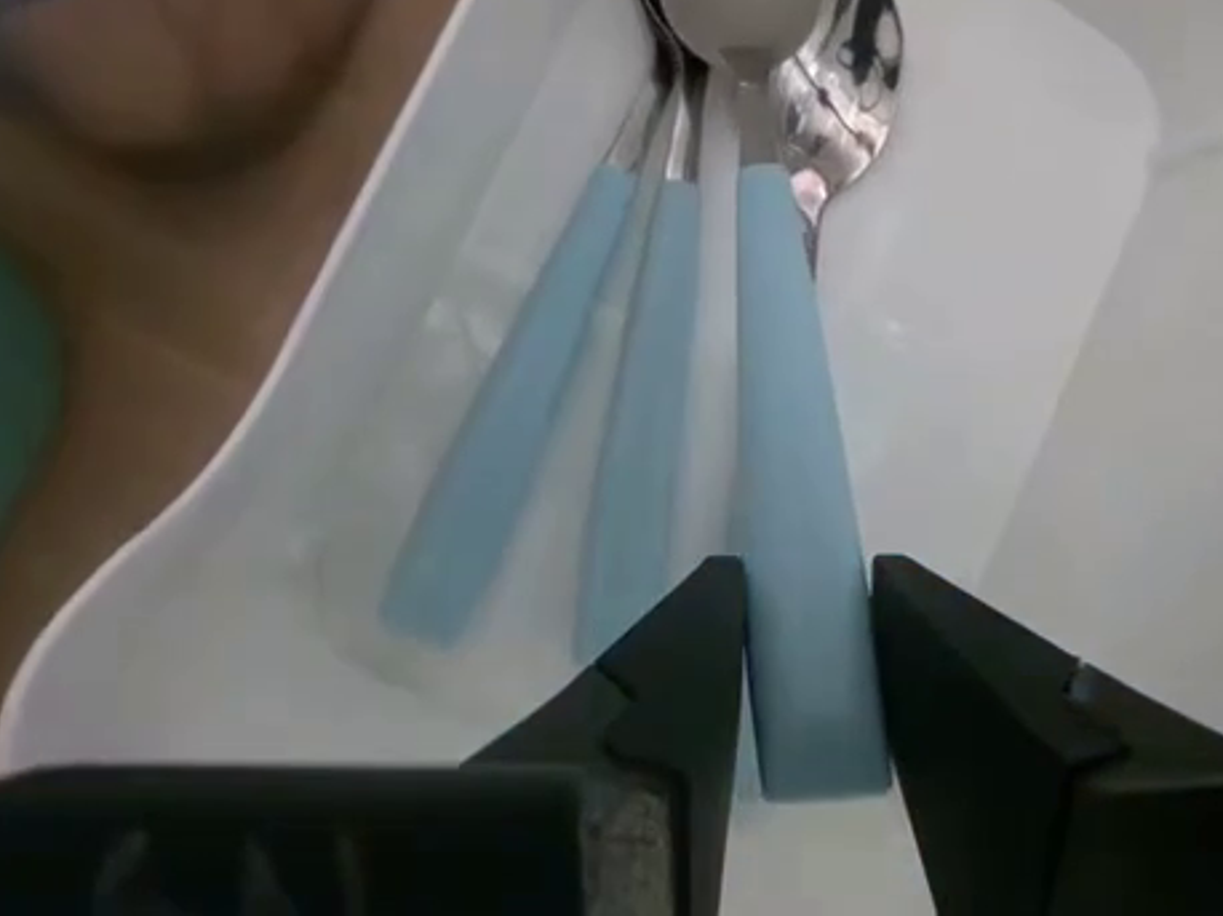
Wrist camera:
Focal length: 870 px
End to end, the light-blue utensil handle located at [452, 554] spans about 90 mm.
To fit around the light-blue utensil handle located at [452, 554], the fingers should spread 14 mm.
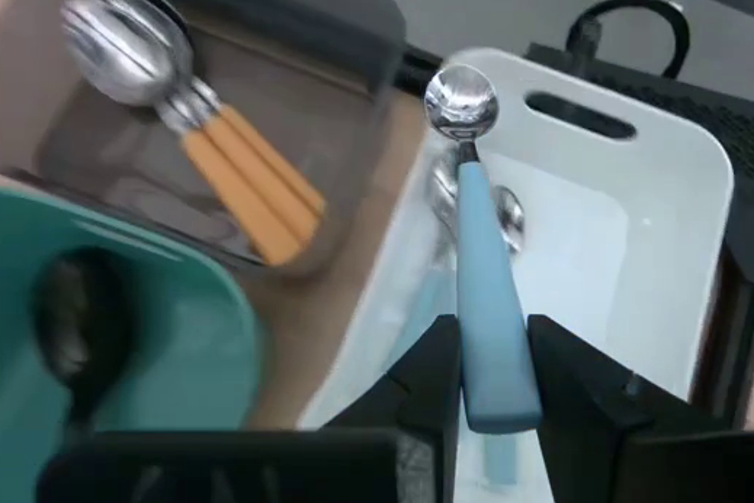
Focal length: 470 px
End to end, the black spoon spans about 69 mm.
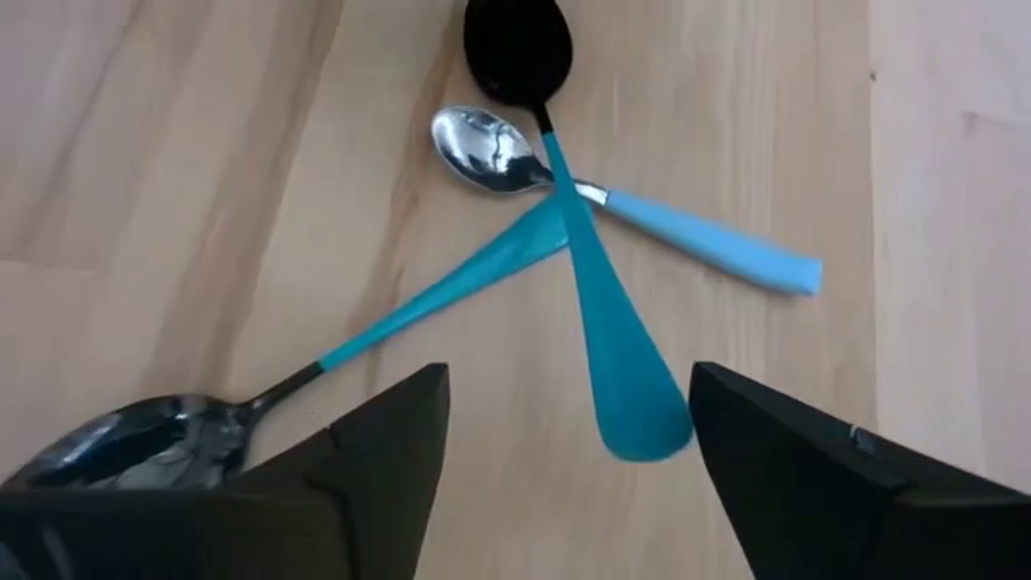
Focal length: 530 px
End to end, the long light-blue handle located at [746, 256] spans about 89 mm.
